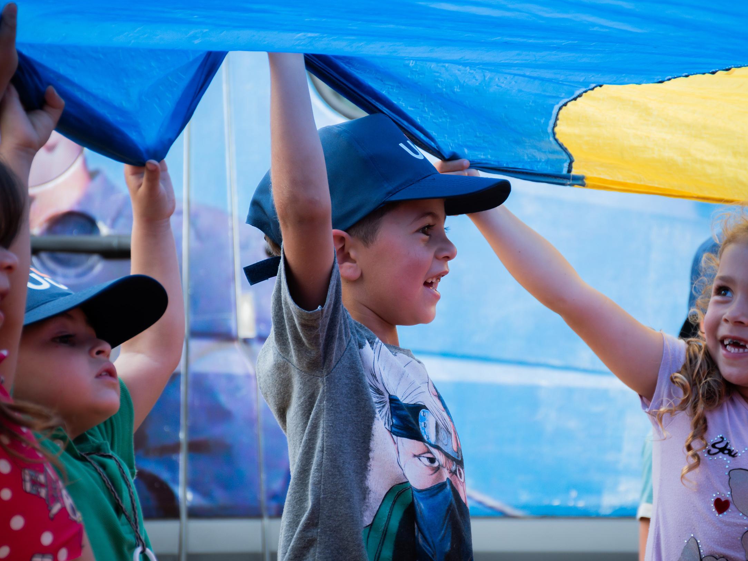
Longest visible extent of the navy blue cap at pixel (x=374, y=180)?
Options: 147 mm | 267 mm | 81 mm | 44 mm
267 mm
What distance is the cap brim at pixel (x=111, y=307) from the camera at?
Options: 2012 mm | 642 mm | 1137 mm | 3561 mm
1137 mm
